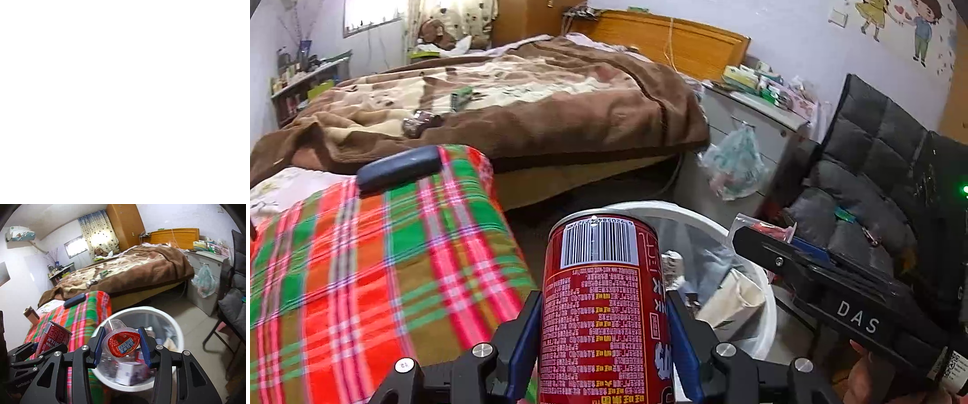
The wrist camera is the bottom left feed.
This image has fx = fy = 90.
The white trash bin located at column 181, row 335 is at a depth of 17.6 centimetres.
Seen from the camera, the white box located at column 130, row 375 lies at a depth of 15.2 centimetres.
As the crow flies, the red foil lid located at column 123, row 344 to the white box located at column 130, row 375 is 11.2 centimetres.
The red foil lid located at column 123, row 344 appears at a camera distance of 9.7 centimetres.
